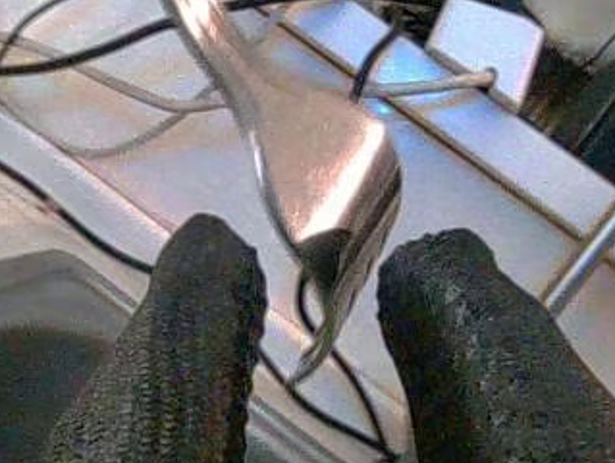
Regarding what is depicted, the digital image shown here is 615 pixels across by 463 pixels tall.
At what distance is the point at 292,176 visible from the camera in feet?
0.35

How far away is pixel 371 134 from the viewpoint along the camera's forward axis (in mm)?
114

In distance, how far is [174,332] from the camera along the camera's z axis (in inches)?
2.98

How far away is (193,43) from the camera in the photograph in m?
0.11

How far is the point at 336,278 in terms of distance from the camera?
113mm

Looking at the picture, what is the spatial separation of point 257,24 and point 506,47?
159 millimetres

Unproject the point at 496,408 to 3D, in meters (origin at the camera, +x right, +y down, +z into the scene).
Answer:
(0.017, 0.016, 0.070)

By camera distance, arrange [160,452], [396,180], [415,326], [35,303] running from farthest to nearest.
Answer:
[35,303] > [396,180] > [415,326] > [160,452]

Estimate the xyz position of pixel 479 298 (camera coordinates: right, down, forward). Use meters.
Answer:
(0.018, 0.007, 0.084)

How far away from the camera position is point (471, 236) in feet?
0.33

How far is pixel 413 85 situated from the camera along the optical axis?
48.2 centimetres

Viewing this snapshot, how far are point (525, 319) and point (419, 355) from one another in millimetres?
13

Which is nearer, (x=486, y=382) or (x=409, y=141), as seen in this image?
(x=486, y=382)

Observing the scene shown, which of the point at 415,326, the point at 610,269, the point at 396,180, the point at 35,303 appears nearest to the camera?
the point at 415,326

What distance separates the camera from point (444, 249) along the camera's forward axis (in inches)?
3.78

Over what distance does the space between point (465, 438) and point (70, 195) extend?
486mm

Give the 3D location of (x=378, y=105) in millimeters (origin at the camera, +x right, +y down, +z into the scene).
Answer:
(46, -83, 505)

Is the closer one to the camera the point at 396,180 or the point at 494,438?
the point at 494,438

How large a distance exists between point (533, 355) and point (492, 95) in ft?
1.43

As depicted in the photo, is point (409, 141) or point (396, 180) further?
point (409, 141)

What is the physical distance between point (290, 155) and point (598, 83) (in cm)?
62.5

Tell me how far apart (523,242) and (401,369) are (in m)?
0.44

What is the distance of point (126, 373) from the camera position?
7.0 centimetres
